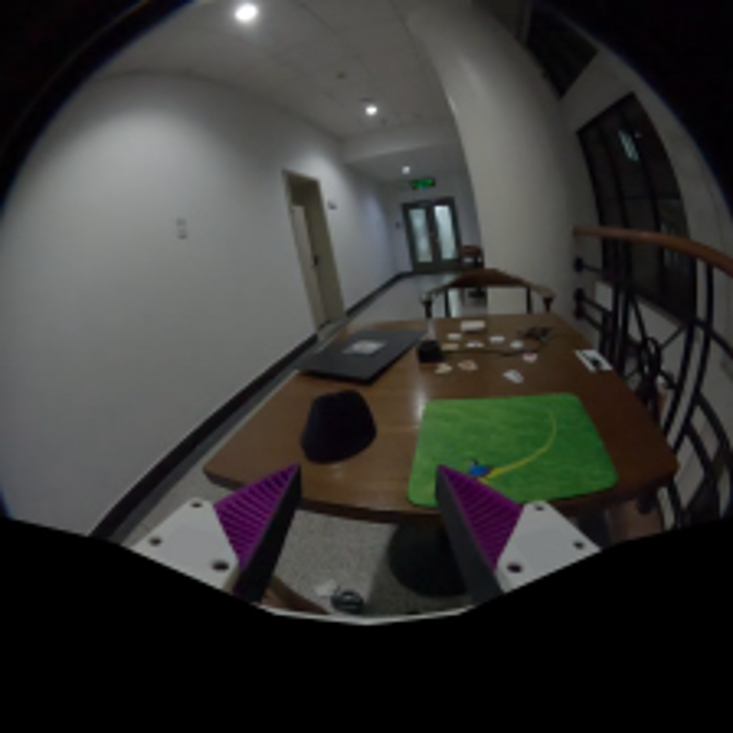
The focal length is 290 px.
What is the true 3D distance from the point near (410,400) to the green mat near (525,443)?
0.21 m
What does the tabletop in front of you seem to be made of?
Wood
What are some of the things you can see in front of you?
Table, green mat, black cap, dark laptop, chair, railing
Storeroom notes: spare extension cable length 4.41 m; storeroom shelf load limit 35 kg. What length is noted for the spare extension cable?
The spare extension cable is noted as 4.41 m long.
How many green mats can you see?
One
